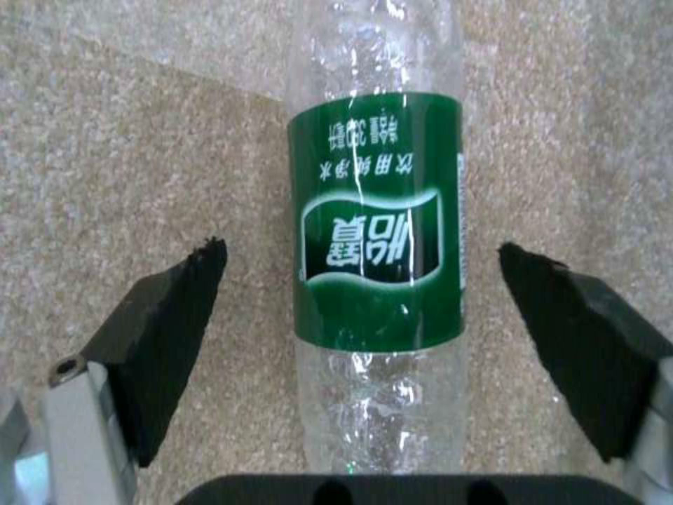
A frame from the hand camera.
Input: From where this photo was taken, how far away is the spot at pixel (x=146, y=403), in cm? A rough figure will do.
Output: Roughly 8 centimeters.
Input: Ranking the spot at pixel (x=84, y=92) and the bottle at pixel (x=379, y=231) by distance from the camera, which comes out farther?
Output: Farther: the spot at pixel (x=84, y=92)
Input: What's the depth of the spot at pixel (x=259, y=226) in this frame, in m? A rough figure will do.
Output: Its depth is about 0.15 meters.
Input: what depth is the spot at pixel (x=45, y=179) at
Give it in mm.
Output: I'd say 141 millimeters.
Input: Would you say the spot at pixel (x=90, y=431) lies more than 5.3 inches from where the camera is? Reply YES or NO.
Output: NO
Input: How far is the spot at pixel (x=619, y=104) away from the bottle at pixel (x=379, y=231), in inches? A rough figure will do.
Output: Around 7 inches.
